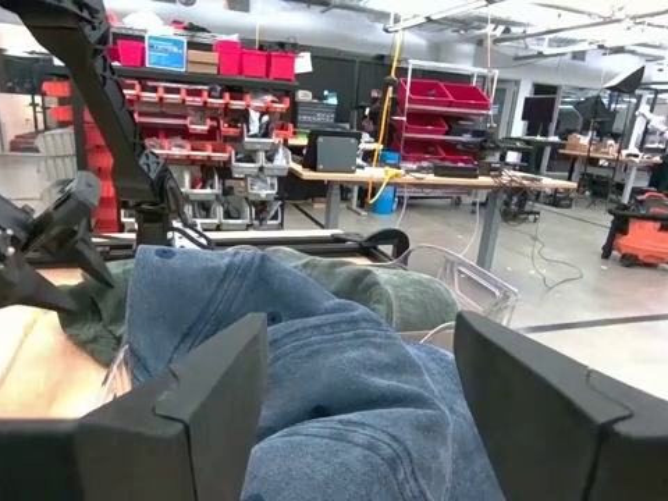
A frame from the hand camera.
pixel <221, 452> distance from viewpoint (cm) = 7.2
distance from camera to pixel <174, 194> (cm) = 67.8
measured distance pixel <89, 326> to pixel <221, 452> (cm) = 46.3
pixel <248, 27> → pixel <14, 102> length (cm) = 257.2
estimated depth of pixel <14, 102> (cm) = 453.9
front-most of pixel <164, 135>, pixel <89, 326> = pixel <89, 326>
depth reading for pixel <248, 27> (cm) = 461.0
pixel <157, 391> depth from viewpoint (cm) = 6.6
